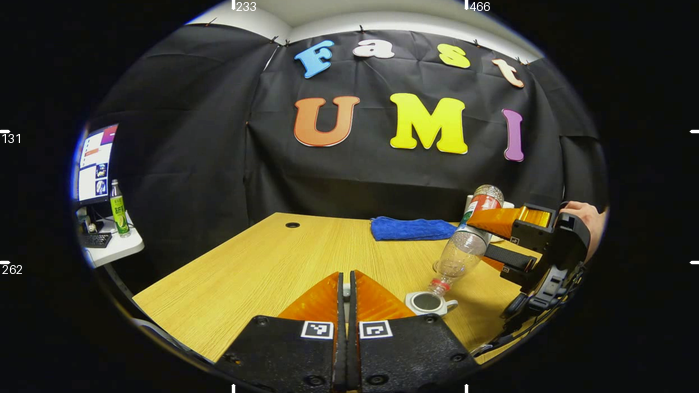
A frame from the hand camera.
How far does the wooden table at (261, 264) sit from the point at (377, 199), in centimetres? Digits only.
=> 50.8
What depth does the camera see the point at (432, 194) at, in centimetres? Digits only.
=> 66.9
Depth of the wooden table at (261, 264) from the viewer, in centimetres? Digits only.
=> 33.2
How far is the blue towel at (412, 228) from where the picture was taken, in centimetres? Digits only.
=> 57.5
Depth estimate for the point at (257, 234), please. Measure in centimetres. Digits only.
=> 49.2
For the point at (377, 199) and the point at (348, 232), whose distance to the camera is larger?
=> point at (377, 199)
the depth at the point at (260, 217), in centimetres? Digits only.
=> 81.3
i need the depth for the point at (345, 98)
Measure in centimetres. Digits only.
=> 71.3
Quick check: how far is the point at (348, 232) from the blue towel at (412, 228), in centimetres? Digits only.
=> 21.8
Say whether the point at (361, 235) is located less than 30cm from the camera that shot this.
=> no
